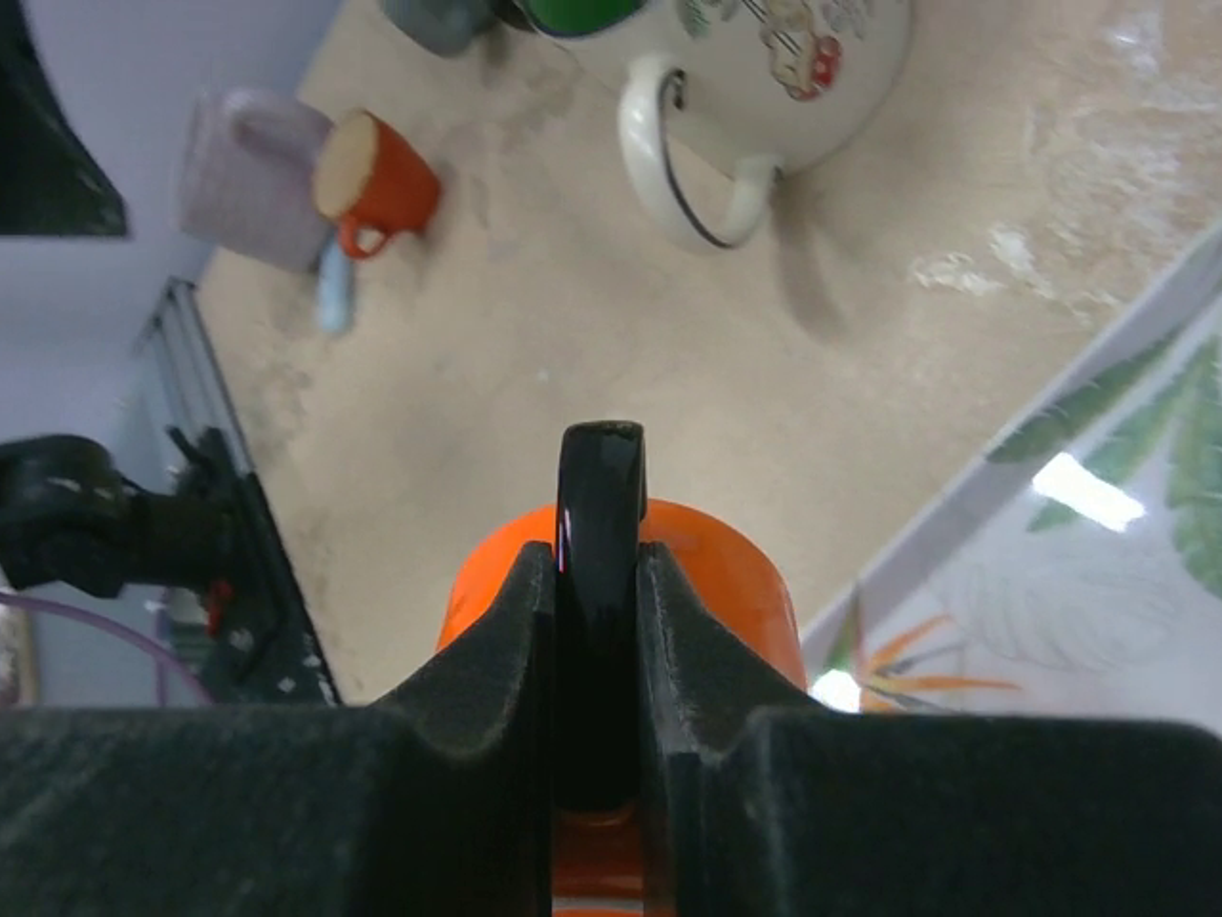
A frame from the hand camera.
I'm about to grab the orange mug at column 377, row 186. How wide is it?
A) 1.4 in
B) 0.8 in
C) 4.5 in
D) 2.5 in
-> D) 2.5 in
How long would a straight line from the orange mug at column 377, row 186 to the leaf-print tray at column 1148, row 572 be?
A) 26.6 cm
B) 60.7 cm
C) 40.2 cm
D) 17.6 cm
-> C) 40.2 cm
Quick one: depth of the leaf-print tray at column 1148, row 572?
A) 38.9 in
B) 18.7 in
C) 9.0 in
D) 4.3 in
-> C) 9.0 in
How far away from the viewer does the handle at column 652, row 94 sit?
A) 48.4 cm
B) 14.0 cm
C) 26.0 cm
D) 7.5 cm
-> C) 26.0 cm
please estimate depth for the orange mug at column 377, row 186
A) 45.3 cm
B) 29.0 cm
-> A) 45.3 cm
